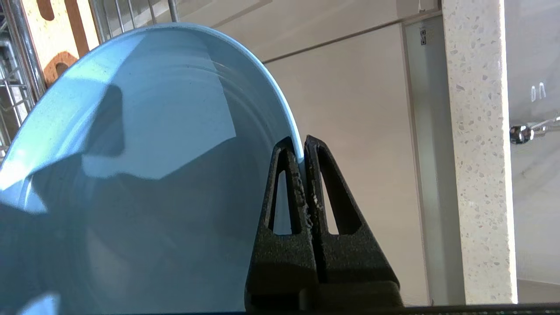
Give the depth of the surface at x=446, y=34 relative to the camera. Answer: 22.8 cm.
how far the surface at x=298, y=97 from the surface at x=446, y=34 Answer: 16.5 cm.
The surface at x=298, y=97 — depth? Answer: 34.6 cm.
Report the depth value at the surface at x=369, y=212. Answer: 33.2 cm.
